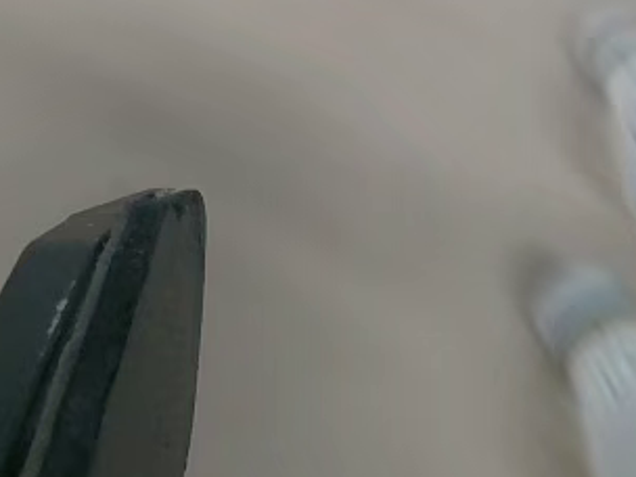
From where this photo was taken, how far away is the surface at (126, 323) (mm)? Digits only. 71
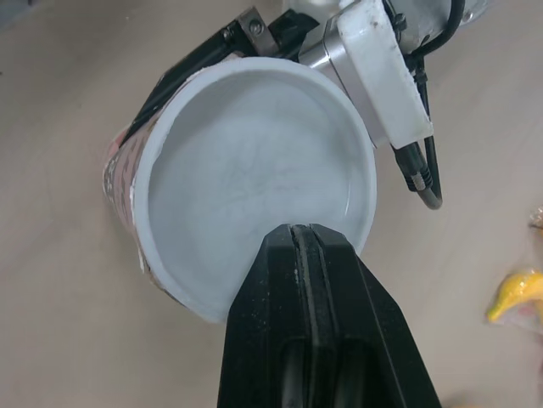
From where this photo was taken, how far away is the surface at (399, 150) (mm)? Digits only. 130
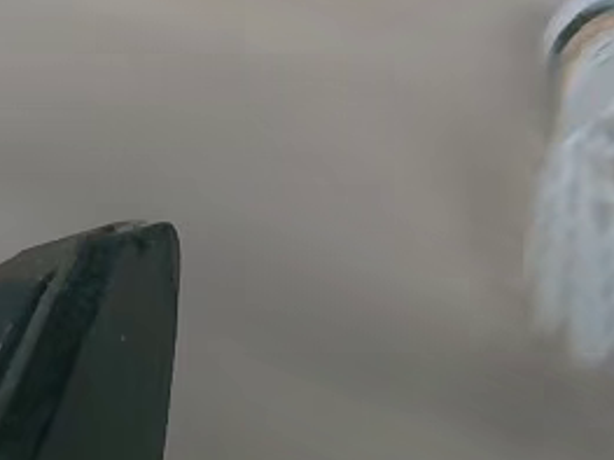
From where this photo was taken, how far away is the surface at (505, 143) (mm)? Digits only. 167
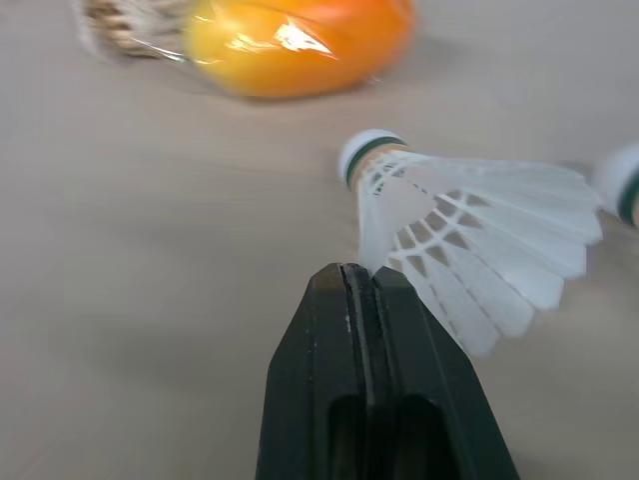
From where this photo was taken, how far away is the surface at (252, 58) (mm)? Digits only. 185
